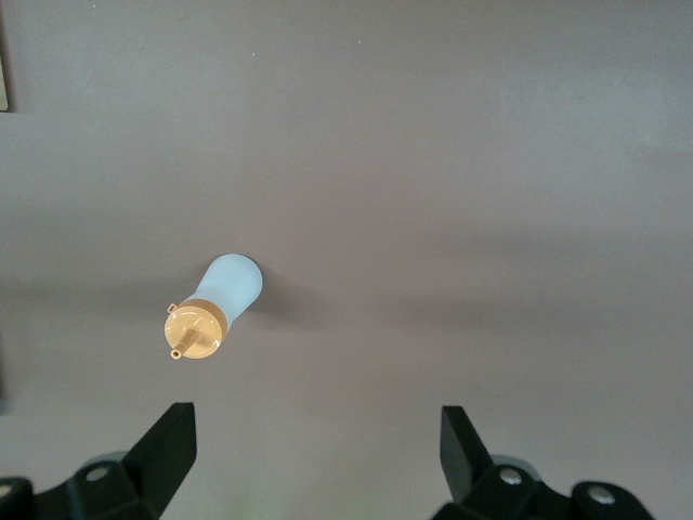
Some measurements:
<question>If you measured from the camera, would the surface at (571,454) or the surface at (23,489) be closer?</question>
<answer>The surface at (23,489).</answer>
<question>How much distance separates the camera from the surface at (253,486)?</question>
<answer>0.624m.</answer>
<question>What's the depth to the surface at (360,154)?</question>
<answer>0.495m.</answer>
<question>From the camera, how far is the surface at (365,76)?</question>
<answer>0.471m.</answer>
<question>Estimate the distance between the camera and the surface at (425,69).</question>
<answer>0.470m.</answer>
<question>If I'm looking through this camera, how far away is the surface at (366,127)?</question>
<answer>0.486m.</answer>
